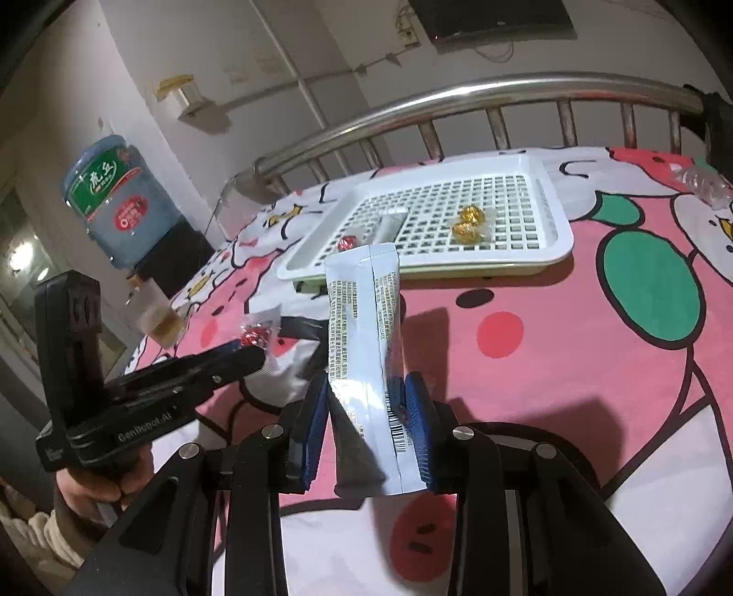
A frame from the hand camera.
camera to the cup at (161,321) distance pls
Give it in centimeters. 39.1 cm
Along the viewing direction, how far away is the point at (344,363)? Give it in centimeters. 11.8 cm
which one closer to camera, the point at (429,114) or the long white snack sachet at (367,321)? the long white snack sachet at (367,321)
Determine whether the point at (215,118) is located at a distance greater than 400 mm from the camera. yes
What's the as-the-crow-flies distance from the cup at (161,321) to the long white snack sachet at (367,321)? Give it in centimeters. 43.7 cm
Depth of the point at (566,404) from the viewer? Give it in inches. 5.1 in
